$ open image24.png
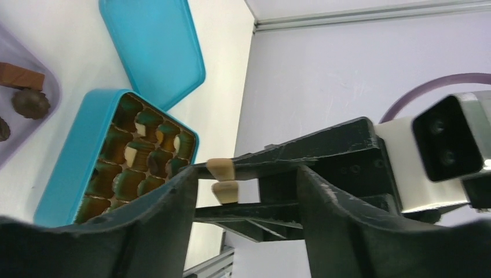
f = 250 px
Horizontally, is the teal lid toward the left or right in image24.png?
left
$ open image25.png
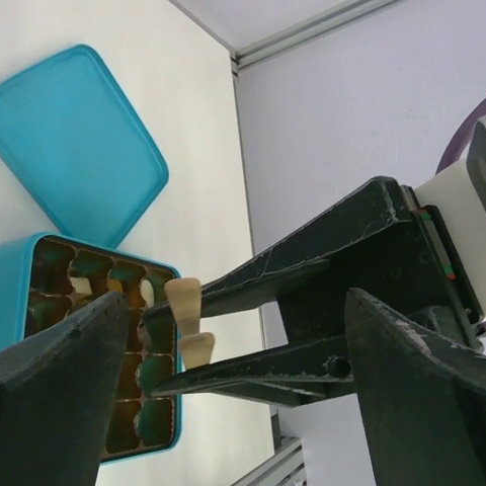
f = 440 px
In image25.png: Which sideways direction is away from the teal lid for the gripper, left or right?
right
